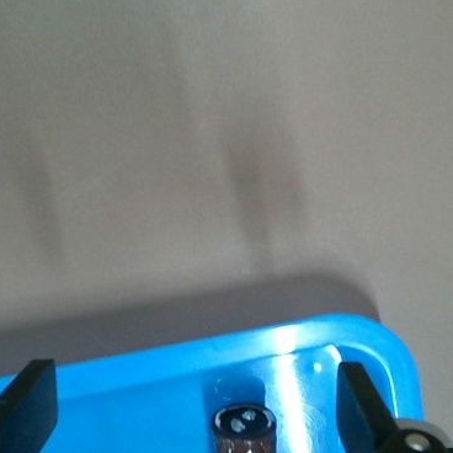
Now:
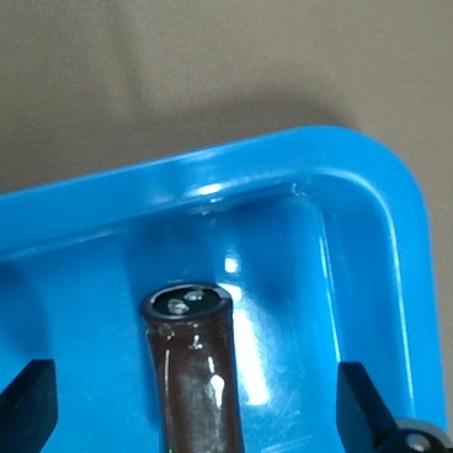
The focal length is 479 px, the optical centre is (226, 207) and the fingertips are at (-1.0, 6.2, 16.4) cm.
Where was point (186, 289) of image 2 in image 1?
[243, 409]
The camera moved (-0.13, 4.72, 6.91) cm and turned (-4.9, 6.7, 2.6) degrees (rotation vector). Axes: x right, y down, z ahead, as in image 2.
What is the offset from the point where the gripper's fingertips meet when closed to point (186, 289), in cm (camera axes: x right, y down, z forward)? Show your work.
Same point in image 1: (243, 409)
Lens distortion: small
Corrected for the turn = (243, 409) rotated by (4.9, -6.7, -2.6) degrees = (195, 363)
Shift in y = 363 - 289 = 74 px
Pixels from centre = 363 - 207 = 156 px
Depth = (focal length * move down - pixels from centre * move ahead) / shift = (479 * 4.72 - 156 * 6.91) / 74 = (2260.88 - 1077.96) / 74 = 1182.92 / 74 = 16.0 cm
Right of the camera = (x - centre x) * depth / focal length = (186 - 226) * 16.0 / 479 = -1.3 cm
Down from the camera = (y - centre y) * depth / focal length = (289 - 207) * 16.0 / 479 = 2.7 cm
Offset = (right, down, depth) - fingertips = (-1.3, 2.7, 16.0) - (-1.0, 6.2, 16.4) = (-0.3, -3.5, -0.4) cm
Would closing now pinch that exact spot? no
